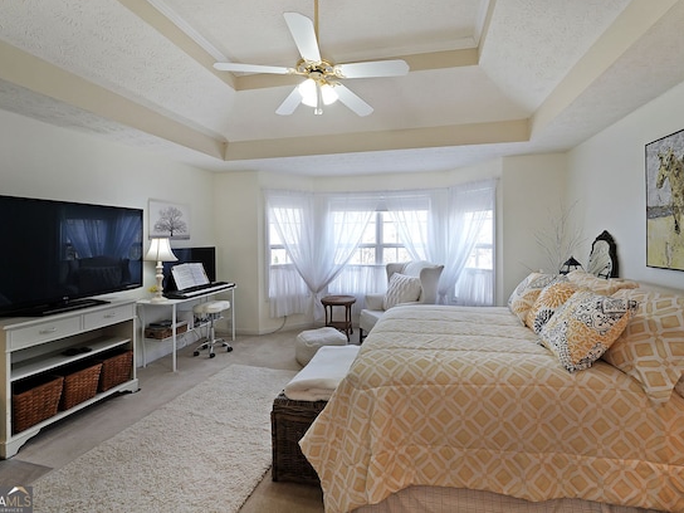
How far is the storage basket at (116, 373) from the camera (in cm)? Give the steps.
Opposite edges: (130, 350), (99, 391)
Physical size ≈ 42.6 cm
Size in the image = √((130 - 99)² + (391 - 350)²) = 51 px
Focal length ≈ 340 px
Distance from the camera = focal length × physical size / size in the image = 340 × 42.6 / 51 = 284.0 cm
